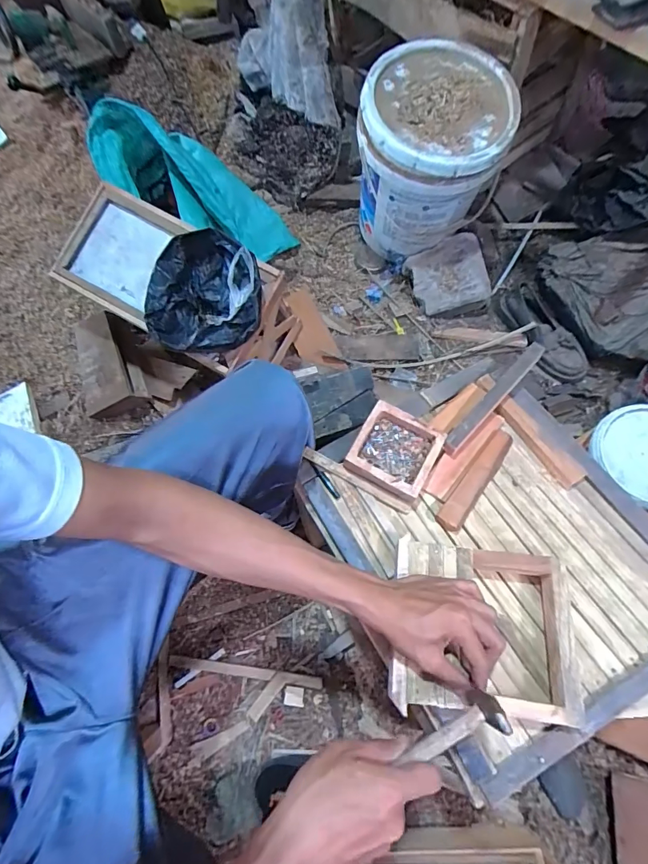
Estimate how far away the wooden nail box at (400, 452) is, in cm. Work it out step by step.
Endpoints: (358, 433), (430, 474)
True size: about 10.3 cm
Size in the image = sqrt((430 - 358)^2 + (474 - 433)^2) = 83 px
Focal length: about 420 px
Distance = focal length * true size / size in the image = 420 * 10.3 / 83 = 52.1 cm
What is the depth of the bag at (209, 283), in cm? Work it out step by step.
Endpoints: (205, 228), (204, 354)
True size: about 20.5 cm
Size in the image = sqrt((205 - 204)^2 + (354 - 228)^2) = 126 px
Distance = focal length * true size / size in the image = 420 * 20.5 / 126 = 68.3 cm
